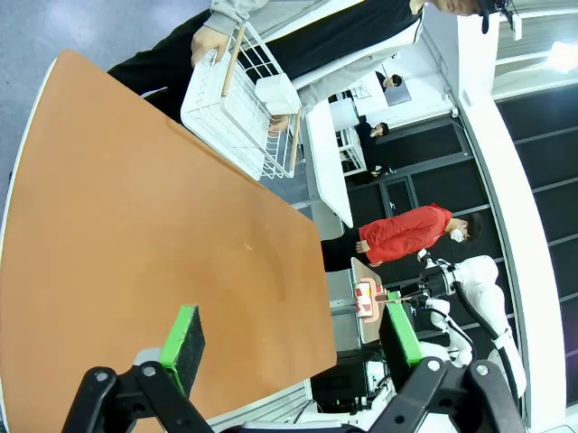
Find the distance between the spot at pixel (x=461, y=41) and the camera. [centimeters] 235.9 centimeters
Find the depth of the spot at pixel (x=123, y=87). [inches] 20.2 inches
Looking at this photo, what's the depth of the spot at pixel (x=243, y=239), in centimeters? 77.9 centimeters
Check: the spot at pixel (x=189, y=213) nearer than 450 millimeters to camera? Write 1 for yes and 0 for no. 0
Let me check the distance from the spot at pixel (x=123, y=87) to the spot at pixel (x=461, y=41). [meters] 2.961 meters
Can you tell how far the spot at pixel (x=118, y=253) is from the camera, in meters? 0.438 meters
